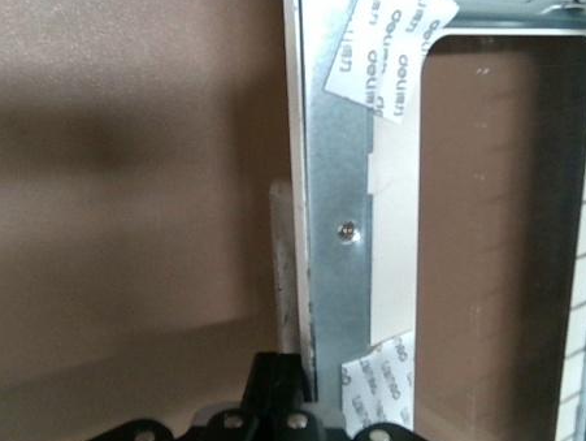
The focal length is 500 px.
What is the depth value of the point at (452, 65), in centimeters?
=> Roughly 19.7 cm.
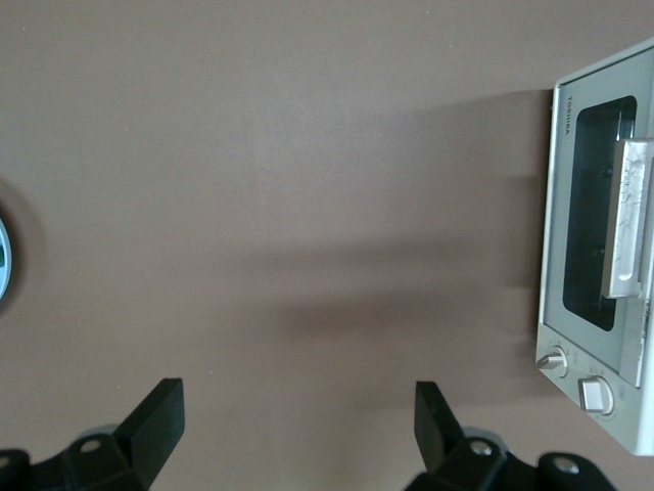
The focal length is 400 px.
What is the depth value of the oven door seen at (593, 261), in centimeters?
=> Roughly 40.6 cm.
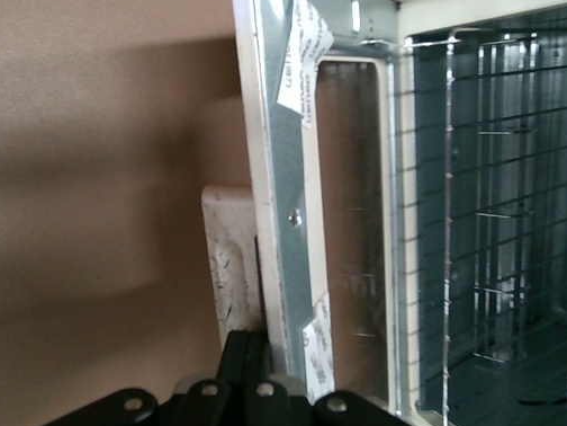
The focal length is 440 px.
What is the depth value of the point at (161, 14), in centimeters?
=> Roughly 22.1 cm.
